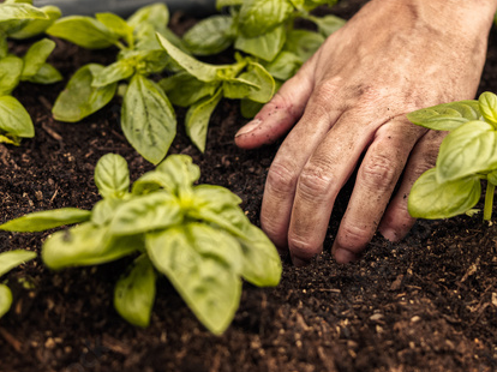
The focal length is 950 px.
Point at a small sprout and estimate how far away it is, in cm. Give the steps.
Pixel: (163, 240)
Edge pixels: (0, 226), (281, 269)
Apparent size = sqrt((281 - 0)**2 + (269 - 226)**2) = 284 px
Real size ~ 12.4 cm
Depth = focal length * real size / apparent size = 950 * 12.4 / 284 = 41.5 cm
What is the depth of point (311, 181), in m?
0.475
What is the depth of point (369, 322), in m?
0.459
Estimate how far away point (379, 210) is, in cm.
48.2
